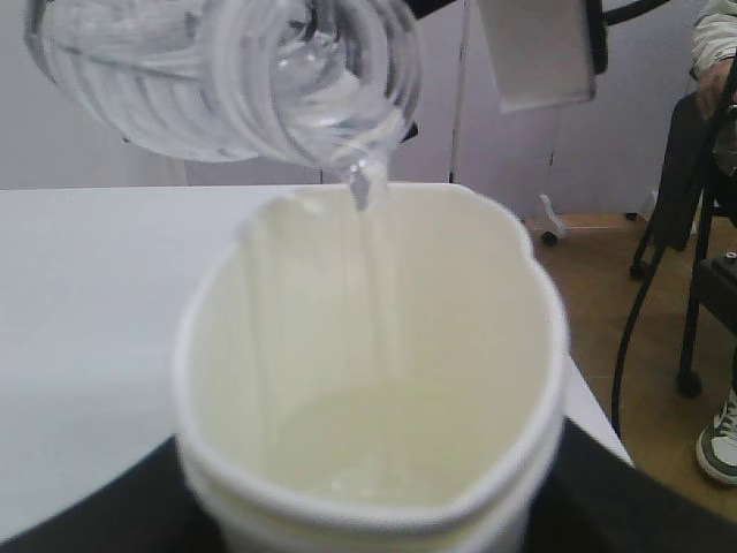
- depth of the spot at pixel (x=633, y=229): 2.1 m.
- the spot at pixel (x=546, y=258) range from camera: 1.9 m.
- depth to the spot at pixel (x=606, y=184): 2.0 m.
- the spot at pixel (x=719, y=40) z distance from camera: 0.9 m.
- camera depth of the spot at pixel (x=129, y=415): 0.3 m.
- farther from viewpoint the spot at pixel (x=689, y=525) vs the spot at pixel (x=632, y=184): The spot at pixel (x=632, y=184).
- Euclidean the spot at pixel (x=633, y=229)–the spot at pixel (x=719, y=40): 1.3 m.
- 3D dist the spot at pixel (x=129, y=415) to the spot at pixel (x=689, y=525): 0.3 m.
